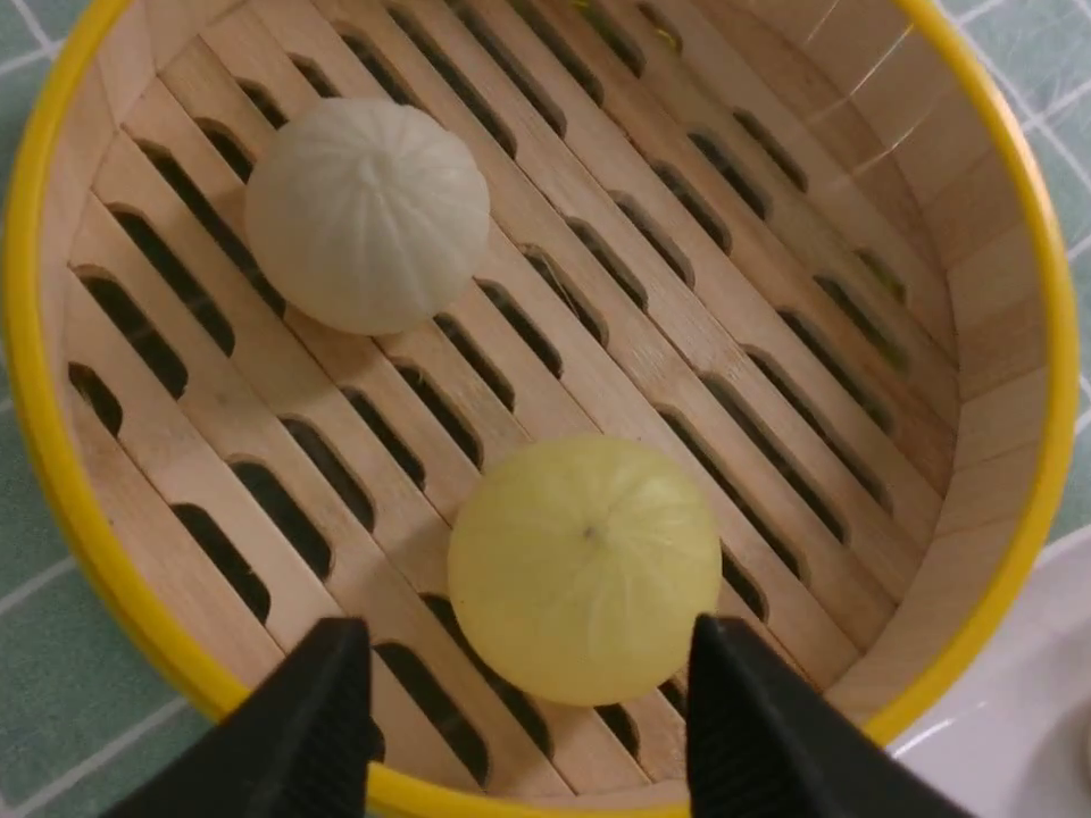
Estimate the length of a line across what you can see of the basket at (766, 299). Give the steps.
Physical span ≈ 21.1 cm
Edge pixels: (17, 409), (1075, 409)
Span in pixels = 1075 - 17 = 1058 px
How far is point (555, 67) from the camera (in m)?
0.265
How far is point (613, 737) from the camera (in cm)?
22.2
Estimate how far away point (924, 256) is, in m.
0.264
